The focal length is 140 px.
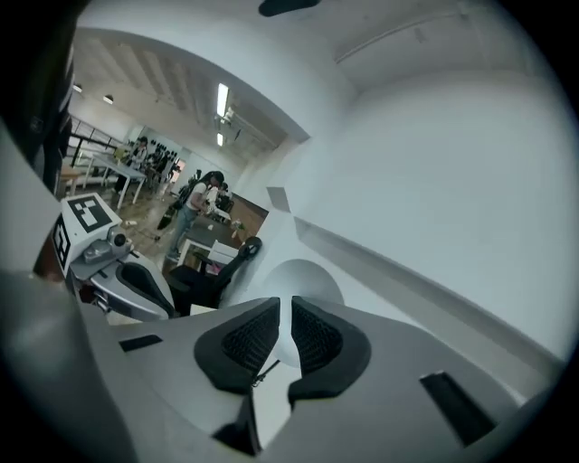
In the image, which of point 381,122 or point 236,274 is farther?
point 236,274

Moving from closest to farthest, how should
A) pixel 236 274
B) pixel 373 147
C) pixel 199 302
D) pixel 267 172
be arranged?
pixel 373 147 → pixel 199 302 → pixel 236 274 → pixel 267 172

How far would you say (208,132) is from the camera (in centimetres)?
448.0

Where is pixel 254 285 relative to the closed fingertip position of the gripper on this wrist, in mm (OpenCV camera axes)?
(-266, 391, 919)

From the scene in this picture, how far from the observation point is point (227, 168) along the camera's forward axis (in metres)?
5.291

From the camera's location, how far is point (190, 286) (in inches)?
41.02

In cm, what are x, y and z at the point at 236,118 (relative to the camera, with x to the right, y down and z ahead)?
(-103.7, -219.0, 217.0)

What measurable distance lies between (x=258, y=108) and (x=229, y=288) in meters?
1.698

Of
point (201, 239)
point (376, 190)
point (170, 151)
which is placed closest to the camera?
point (376, 190)

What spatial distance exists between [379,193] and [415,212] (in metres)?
0.190

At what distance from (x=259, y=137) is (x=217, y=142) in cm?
350.7

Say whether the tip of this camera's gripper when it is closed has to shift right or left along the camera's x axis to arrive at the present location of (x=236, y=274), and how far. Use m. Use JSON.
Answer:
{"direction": "left", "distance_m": 0.509}

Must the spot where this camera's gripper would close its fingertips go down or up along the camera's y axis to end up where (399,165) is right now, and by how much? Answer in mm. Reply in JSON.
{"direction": "up", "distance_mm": 358}

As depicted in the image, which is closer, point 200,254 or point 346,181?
point 346,181

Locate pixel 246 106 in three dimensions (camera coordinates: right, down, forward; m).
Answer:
(-0.871, -2.530, 2.171)

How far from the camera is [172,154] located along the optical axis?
4436 mm

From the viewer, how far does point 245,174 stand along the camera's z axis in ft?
14.275

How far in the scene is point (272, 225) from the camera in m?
1.146

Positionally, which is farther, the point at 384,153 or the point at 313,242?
the point at 313,242

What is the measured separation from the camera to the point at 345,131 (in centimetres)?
97.9

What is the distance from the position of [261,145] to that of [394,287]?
4421 mm

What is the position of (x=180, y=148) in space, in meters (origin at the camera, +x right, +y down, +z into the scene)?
(-4.708, -3.510, 4.489)

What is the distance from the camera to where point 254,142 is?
145.18 inches

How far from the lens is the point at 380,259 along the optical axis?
1.900 feet

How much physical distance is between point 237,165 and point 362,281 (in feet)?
20.547

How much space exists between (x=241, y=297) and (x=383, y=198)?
1.173 meters

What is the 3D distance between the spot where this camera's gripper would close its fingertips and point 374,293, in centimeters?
62.8
